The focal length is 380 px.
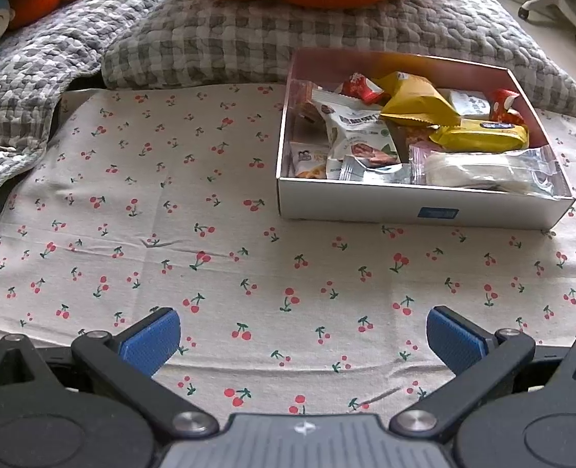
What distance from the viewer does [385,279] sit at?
27.1cm

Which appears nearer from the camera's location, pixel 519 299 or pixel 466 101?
pixel 519 299

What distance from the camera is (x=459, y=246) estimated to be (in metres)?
0.28

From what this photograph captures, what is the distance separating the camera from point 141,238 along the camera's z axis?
0.30m

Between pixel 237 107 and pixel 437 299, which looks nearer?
pixel 437 299

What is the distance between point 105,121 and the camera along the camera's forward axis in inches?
15.33

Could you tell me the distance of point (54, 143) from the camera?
0.37 m

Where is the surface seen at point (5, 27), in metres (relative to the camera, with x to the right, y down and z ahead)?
(-0.455, -0.321, 0.413)

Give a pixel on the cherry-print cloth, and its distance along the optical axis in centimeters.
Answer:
(204, 242), 29.8 centimeters

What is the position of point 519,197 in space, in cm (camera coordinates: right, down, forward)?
(17.8, -2.7, 25.5)

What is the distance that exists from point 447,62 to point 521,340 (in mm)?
374

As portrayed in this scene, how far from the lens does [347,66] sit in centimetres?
38.2

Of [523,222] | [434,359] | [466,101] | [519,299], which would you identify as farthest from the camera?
[466,101]

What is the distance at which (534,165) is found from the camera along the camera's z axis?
250mm

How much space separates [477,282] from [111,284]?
0.28m

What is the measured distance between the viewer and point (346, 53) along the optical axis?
371 mm

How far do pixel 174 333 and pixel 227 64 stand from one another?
1.144 feet

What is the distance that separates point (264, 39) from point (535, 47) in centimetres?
34.9
